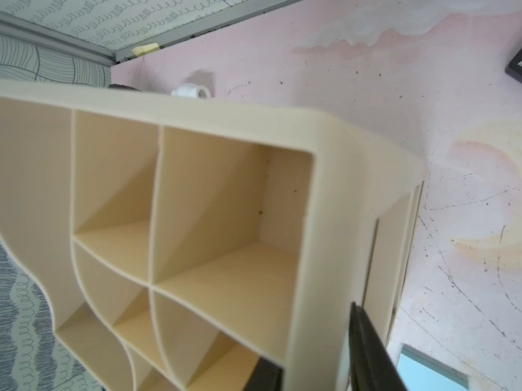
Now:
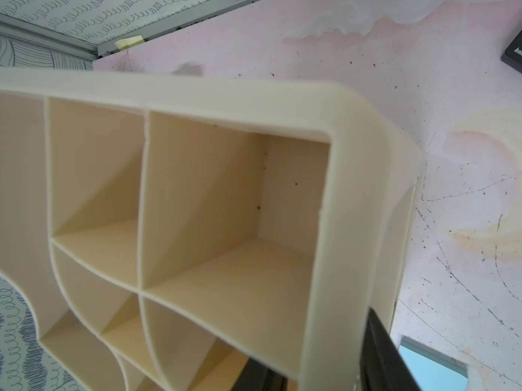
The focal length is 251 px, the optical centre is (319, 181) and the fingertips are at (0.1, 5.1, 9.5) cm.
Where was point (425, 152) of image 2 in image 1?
[429, 161]
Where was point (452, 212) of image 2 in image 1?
[455, 221]
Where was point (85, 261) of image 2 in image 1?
[102, 257]
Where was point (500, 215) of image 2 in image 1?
[503, 226]
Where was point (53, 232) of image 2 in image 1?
[74, 230]
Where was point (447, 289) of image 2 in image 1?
[449, 299]
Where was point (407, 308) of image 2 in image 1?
[409, 316]
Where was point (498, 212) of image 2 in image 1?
[501, 223]
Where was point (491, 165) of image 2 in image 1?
[495, 176]
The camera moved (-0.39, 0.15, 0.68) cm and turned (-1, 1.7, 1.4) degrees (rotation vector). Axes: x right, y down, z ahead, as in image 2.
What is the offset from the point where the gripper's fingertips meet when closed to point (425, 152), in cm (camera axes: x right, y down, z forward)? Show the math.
Match in image 1: (429, 161)
Lens distortion: small
Without the rotation = (429, 161) rotated by (1, -1.7, -1.4) degrees = (420, 154)
Disparity in x = 420 − 425 = -5 px, too small to triangulate
Depth ≈ 29.8 cm
Right of the camera ≈ 12.6 cm
Down from the camera ≈ -3.2 cm
From the fingertips = (right, down, depth) − fingertips = (12.6, -3.2, 29.8) − (0.1, 5.1, 9.5) = (12.5, -8.3, 20.3) cm
Would the fingertips close on that exact spot? no
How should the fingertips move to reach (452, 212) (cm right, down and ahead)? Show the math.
Match in image 1: (455, 221)
Lens distortion: small
Without the rotation = (455, 221) rotated by (1, -1.7, -1.4) degrees = (446, 213)
Disparity in x = 446 − 452 = -6 px, too small to triangulate
Depth ≈ 29.0 cm
Right of the camera ≈ 15.4 cm
Down from the camera ≈ 3.3 cm
From the fingertips = (right, down, depth) − fingertips = (15.4, 3.3, 29.0) − (0.1, 5.1, 9.5) = (15.3, -1.8, 19.5) cm
Would the fingertips close on that exact spot? no
